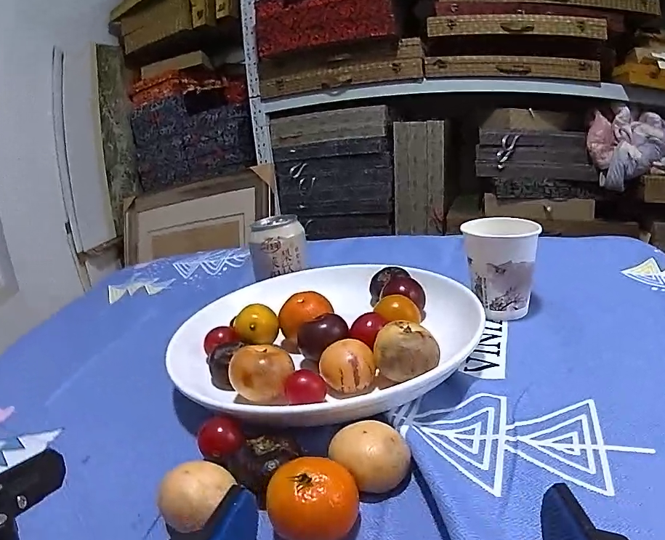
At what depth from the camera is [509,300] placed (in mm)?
375

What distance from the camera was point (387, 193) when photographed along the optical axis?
56.47 inches

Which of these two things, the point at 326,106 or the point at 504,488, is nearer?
the point at 504,488

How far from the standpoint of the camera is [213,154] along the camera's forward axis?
161.5 cm

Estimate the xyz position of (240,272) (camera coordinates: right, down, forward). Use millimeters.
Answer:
(-128, 1, 617)

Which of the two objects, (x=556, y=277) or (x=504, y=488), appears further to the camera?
(x=556, y=277)

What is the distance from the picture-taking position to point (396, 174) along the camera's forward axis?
141.8 cm

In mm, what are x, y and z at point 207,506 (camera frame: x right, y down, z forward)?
(-66, 112, 193)

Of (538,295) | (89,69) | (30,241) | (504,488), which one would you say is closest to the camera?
(504,488)

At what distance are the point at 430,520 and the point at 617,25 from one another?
4.861 feet

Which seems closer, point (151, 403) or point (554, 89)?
point (151, 403)

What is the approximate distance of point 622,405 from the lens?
0.780 ft

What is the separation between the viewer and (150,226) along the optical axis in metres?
1.594

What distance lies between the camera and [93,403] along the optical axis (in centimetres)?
35.1

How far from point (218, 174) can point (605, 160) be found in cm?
129.0

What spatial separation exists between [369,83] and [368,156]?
0.797 feet

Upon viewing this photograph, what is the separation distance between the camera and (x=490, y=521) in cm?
17.5

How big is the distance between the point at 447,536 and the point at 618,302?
32.4 cm

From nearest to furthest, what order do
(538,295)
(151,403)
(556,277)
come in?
(151,403), (538,295), (556,277)

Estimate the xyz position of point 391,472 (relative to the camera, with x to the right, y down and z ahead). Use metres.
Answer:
(0.028, 0.101, 0.206)

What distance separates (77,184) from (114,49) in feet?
1.927

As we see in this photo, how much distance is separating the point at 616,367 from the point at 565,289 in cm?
15.9

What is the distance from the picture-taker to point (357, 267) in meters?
0.468
